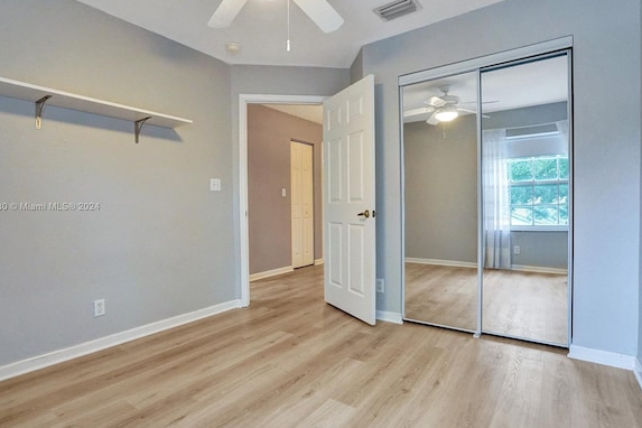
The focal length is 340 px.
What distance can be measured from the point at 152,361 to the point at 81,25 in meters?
2.30

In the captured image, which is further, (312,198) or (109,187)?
(312,198)

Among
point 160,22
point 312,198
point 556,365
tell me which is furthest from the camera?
point 312,198

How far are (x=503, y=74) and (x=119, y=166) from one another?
2.92m

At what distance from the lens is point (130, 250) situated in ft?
8.36

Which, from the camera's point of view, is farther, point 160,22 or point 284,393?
point 160,22

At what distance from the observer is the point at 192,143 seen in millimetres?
2988

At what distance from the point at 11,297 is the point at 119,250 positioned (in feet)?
2.13

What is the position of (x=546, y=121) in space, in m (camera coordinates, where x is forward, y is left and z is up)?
(2.41, -1.59, 0.66)

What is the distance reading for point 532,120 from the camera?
248 cm

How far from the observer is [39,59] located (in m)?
2.07

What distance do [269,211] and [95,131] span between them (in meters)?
2.74

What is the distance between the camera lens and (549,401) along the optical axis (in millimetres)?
1719

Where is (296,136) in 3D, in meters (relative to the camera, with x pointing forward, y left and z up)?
(5.34, 0.40, 1.24)

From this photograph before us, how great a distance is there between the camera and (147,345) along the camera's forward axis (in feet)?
8.02

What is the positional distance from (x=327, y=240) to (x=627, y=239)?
7.35 feet

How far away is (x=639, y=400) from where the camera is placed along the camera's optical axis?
1.72 m

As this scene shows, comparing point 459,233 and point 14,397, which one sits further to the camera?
point 459,233

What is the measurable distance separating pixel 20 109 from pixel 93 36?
28.2 inches

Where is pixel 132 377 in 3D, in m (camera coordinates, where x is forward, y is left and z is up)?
(1.99, 1.11, -0.96)

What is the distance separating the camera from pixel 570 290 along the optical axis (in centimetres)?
226

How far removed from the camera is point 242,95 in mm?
3321

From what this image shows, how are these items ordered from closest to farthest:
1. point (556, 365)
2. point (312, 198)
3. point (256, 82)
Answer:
point (556, 365) → point (256, 82) → point (312, 198)
